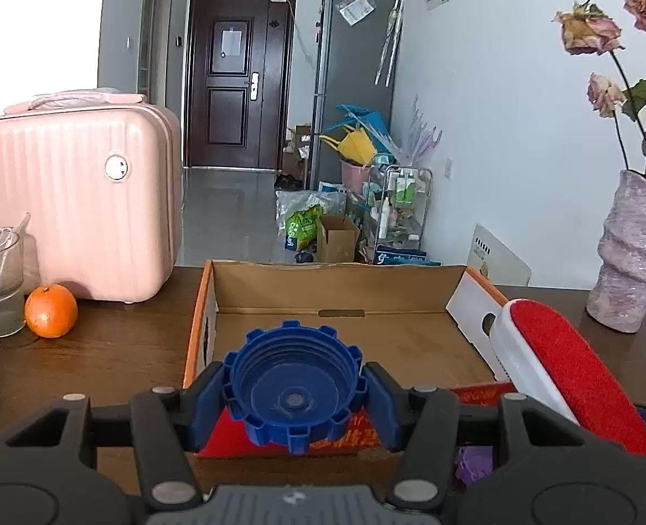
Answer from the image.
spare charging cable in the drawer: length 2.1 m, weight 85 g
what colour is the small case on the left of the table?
the case is pink.
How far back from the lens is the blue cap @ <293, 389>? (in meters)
About 0.145 m
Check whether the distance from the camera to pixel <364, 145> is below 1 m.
No
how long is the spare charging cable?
2.1 m
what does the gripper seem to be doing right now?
holding a round lid over a box
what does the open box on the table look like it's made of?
cardboard
